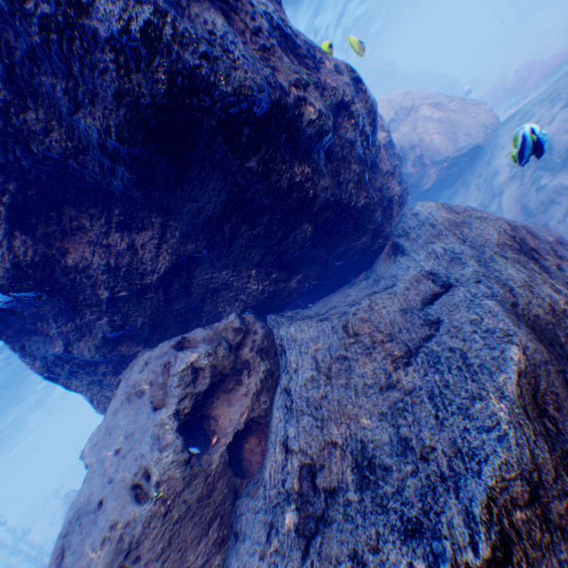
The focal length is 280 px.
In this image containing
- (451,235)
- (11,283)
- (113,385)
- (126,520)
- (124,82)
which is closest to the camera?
(124,82)

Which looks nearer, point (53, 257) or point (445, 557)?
point (445, 557)

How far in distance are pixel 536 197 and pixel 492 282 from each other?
6408 millimetres

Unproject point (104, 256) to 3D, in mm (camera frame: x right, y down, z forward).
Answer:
(-2199, -342, 3475)

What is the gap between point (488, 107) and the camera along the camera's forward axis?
1130 cm

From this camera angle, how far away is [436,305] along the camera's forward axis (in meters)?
3.20

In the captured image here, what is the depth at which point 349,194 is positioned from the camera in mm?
4035

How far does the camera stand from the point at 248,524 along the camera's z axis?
2891 millimetres

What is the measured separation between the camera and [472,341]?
2.54 m

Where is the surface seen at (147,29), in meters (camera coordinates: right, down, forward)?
(-0.99, -1.84, 2.06)

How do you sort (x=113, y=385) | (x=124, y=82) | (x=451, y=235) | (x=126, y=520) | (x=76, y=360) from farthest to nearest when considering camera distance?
(x=113, y=385) → (x=76, y=360) → (x=451, y=235) → (x=126, y=520) → (x=124, y=82)

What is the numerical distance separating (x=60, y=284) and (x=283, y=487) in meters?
3.41

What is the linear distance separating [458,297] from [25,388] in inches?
1268

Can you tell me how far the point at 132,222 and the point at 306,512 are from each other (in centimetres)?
360

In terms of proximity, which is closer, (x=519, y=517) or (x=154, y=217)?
(x=519, y=517)

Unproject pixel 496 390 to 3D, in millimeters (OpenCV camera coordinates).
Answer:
(1567, 788, 2094)

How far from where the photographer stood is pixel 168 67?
7.29ft

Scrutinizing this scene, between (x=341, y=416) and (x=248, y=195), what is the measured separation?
2.71 metres

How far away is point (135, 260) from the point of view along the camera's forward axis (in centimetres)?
363

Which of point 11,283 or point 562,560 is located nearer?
point 562,560

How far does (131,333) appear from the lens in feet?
13.8

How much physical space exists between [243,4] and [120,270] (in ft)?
10.5

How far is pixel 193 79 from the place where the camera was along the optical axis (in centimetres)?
233
